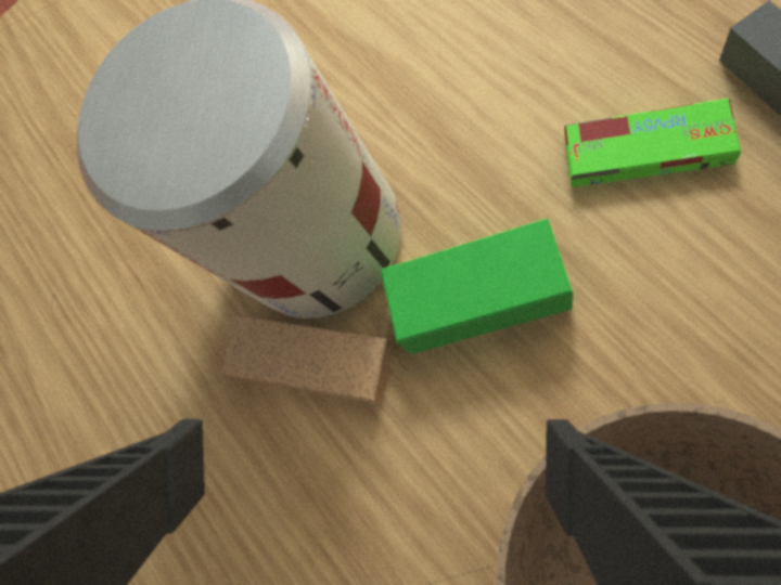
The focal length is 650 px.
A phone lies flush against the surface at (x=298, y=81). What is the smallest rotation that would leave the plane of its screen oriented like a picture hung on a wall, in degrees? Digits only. 45
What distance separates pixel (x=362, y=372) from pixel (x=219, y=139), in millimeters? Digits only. 108
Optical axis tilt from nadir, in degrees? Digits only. 22
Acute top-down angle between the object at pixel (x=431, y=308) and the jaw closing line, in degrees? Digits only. 13
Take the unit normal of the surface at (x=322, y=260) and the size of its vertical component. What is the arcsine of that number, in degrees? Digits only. 0
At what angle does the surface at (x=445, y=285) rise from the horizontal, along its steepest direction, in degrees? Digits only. 0
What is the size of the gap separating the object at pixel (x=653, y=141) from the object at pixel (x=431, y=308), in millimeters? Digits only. 24
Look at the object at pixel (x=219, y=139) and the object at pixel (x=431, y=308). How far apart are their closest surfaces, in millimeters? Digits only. 5
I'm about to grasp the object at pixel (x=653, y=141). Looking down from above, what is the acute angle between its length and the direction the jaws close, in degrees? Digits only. 3
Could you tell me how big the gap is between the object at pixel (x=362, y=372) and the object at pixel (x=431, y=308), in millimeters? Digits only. 6
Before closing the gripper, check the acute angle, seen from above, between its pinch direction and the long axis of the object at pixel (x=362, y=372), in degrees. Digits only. 12
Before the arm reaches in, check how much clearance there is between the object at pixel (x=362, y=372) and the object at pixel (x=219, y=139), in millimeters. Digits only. 4
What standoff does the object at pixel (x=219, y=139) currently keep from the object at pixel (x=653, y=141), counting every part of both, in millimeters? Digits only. 69
